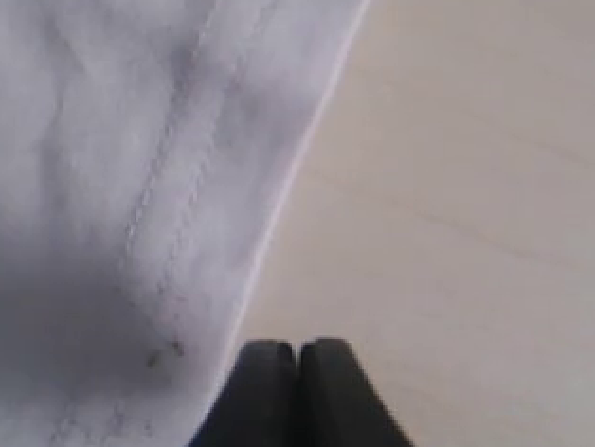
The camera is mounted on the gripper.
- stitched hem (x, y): x=177, y=169
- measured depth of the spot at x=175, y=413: 0.14 metres
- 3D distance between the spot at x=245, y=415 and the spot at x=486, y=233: 0.06 metres
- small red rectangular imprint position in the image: No small red rectangular imprint visible
